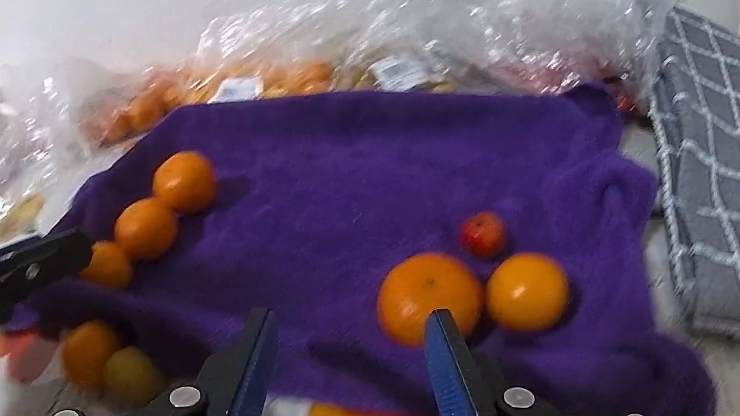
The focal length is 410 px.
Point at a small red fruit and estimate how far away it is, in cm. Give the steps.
Position in the image: (484, 237)
Edges: (459, 235), (506, 235)
Apparent size = 506 - 459 = 47 px
Actual size ~ 2.3 cm
Depth = focal length * actual size / apparent size = 410 * 2.3 / 47 = 20.1 cm
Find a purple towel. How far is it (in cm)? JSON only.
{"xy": [335, 188], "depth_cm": 26.4}
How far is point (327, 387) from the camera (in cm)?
14.7
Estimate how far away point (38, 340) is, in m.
0.20
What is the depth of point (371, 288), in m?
0.20
